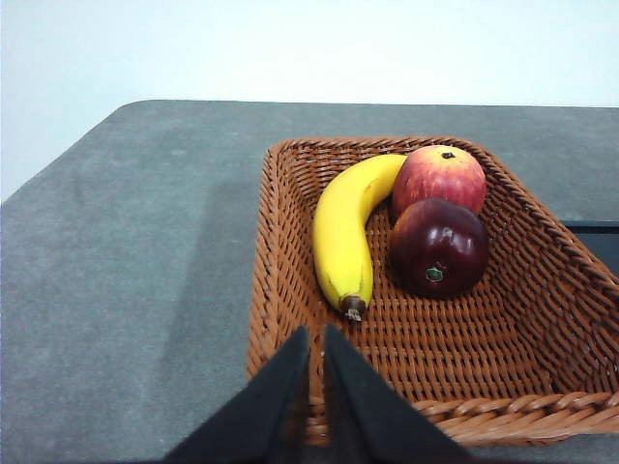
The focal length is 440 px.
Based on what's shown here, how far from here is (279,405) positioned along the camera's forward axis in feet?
0.267

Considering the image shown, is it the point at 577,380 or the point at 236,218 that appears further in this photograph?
the point at 236,218

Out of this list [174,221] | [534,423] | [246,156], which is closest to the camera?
[534,423]

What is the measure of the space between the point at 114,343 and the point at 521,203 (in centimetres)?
29.4

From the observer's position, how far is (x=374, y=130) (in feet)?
2.065

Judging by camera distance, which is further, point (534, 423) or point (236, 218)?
point (236, 218)

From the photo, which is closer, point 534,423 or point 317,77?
point 534,423

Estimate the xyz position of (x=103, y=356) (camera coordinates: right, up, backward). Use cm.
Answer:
(-12.9, -7.5, -26.9)

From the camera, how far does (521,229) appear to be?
1.026 ft

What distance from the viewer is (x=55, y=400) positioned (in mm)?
242

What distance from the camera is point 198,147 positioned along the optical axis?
55.5cm

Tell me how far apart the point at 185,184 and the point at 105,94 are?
0.358m

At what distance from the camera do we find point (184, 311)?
302mm

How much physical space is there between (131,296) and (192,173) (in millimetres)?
208

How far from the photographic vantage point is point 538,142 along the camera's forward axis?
596 millimetres

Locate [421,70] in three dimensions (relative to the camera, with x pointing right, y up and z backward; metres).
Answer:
(0.168, 0.262, -0.710)

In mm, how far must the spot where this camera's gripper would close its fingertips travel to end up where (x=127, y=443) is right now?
158

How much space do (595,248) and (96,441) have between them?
0.389m

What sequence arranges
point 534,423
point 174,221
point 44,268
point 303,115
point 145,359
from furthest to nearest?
point 303,115 > point 174,221 > point 44,268 > point 145,359 > point 534,423

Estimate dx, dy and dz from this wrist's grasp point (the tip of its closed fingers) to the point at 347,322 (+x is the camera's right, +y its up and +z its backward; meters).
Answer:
(0.019, -0.030, -0.166)

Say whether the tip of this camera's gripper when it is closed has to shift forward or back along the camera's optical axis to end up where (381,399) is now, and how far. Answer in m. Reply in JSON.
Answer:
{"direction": "back", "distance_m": 0.041}

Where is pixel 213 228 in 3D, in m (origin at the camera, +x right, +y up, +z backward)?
(-0.093, 0.003, -0.393)

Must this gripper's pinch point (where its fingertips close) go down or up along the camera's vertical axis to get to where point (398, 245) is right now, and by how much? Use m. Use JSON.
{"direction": "up", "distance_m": 0.021}

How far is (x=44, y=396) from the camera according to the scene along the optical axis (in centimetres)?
24.4

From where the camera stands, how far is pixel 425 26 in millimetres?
672

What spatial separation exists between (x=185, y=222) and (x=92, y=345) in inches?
5.89
